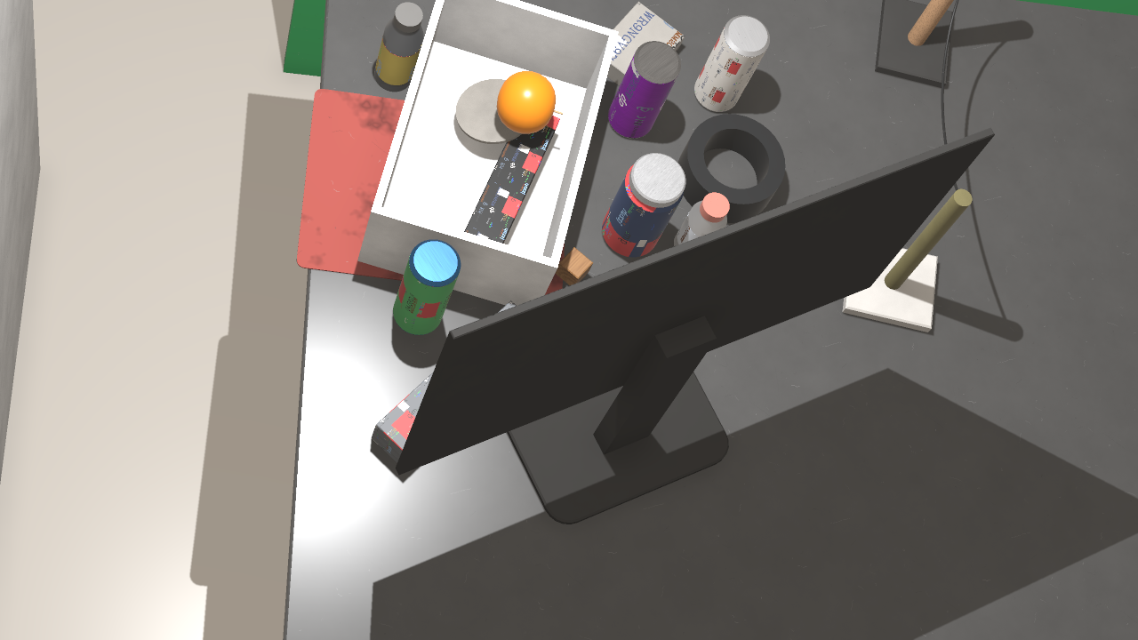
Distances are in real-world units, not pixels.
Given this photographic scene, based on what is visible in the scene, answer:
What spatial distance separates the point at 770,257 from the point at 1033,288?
0.60 metres

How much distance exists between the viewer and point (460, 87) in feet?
7.72

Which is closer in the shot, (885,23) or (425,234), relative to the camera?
(425,234)

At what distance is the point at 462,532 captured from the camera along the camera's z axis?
7.052ft

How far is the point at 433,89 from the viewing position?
2345 millimetres

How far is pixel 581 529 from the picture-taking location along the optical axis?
2.18 meters

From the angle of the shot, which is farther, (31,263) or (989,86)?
(31,263)

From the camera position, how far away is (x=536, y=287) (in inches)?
86.85

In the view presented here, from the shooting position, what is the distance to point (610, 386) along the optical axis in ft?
6.79

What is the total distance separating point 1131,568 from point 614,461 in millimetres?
588

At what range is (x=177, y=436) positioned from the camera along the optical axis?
290.8 cm

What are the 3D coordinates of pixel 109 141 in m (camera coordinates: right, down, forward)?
(-0.673, -0.261, 3.065)

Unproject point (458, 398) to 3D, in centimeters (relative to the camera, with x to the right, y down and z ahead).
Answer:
(-9.9, 7.0, 186.4)

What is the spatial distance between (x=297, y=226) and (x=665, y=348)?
122.1 cm

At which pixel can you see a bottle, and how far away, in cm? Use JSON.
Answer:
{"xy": [400, 48], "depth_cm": 225.5}

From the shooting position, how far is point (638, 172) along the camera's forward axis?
7.227 ft

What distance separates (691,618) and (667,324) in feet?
1.21

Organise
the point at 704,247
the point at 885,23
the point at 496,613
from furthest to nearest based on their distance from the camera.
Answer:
the point at 885,23
the point at 496,613
the point at 704,247
